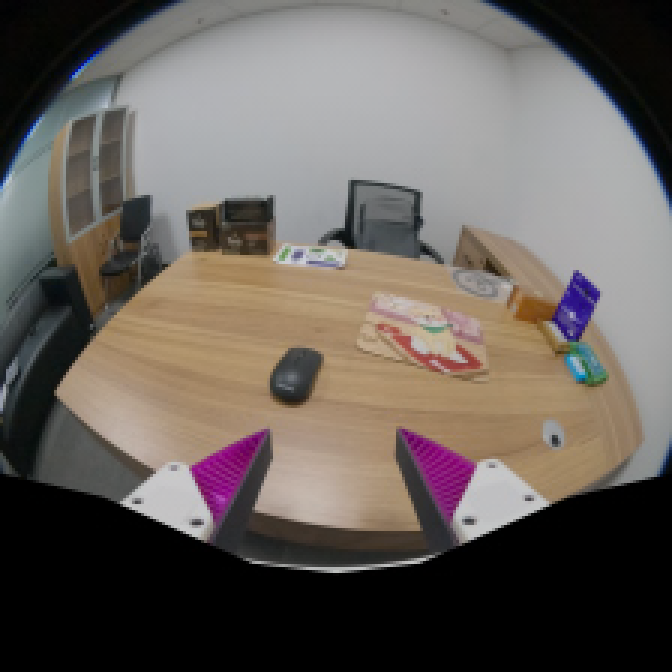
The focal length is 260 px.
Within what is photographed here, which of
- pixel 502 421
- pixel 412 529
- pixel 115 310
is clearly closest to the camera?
pixel 412 529

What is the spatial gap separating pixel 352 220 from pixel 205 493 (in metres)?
1.46

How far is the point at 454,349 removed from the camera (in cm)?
46.7

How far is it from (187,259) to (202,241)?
73 millimetres

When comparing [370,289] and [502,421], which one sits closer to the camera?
[502,421]

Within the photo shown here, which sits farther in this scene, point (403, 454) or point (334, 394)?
point (334, 394)

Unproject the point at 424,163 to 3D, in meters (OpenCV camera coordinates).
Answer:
(0.592, -1.152, 1.416)

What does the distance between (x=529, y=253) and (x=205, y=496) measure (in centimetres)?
172.8

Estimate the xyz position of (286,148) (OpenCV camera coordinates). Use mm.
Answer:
(-344, -1285, 1451)

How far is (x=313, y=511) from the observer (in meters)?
0.24

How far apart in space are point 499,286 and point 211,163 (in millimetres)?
2042

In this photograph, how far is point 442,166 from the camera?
1403 mm

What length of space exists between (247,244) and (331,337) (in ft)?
1.38

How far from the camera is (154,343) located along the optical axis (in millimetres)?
408

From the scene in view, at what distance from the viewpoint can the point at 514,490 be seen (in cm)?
6.9

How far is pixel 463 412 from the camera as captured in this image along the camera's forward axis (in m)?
0.36

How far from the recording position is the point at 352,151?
143.9cm

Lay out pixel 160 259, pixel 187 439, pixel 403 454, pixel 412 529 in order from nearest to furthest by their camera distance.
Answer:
pixel 403 454 → pixel 412 529 → pixel 187 439 → pixel 160 259

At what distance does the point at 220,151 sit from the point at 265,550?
2.39 metres

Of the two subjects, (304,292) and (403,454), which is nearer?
(403,454)

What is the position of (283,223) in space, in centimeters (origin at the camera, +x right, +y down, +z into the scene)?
(-39.6, -83.4, 182.0)

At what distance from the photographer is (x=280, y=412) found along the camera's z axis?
13.37 inches

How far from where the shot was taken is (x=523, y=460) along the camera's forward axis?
0.29m
